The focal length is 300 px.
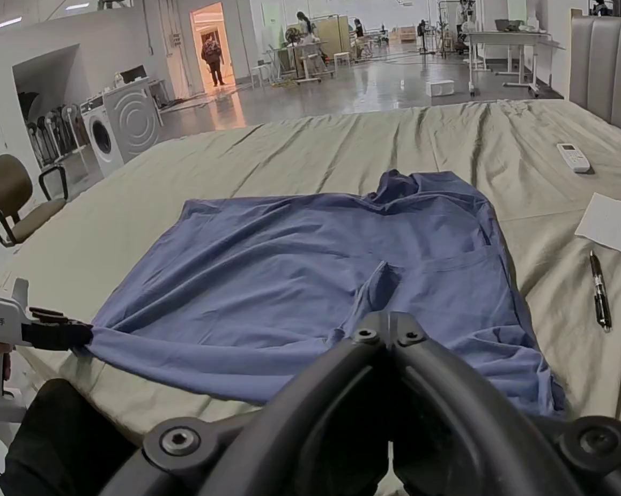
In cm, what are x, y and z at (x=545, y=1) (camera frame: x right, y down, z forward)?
(250.4, -271.9, 185.4)

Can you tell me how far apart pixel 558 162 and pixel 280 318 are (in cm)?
63.3

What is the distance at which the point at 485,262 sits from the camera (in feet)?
1.124

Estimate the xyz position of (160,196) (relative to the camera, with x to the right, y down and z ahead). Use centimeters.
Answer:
(-43.4, -12.5, 81.3)

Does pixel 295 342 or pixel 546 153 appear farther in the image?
pixel 546 153

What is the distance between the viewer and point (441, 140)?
2.304ft

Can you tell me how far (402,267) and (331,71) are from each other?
6241 millimetres

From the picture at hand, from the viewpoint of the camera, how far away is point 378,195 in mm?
519

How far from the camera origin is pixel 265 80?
6160 millimetres

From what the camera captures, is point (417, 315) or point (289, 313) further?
point (289, 313)

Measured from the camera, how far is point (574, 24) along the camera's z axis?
56.4 centimetres

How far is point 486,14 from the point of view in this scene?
359.0 centimetres

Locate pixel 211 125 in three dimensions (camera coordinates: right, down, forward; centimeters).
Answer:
(-146.5, -162.4, 397.1)

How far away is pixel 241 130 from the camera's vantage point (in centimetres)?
120.0

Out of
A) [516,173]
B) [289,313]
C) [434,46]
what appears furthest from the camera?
[434,46]

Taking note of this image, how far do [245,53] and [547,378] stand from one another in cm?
791.8

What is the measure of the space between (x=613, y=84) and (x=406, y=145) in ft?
2.261

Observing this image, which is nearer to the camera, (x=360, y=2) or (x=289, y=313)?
(x=289, y=313)

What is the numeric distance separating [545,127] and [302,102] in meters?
3.761

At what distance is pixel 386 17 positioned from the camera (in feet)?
18.895

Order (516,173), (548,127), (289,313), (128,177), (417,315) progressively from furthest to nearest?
(128,177), (548,127), (516,173), (289,313), (417,315)

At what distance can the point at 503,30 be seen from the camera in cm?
227.4

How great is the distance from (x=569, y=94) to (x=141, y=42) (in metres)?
8.657
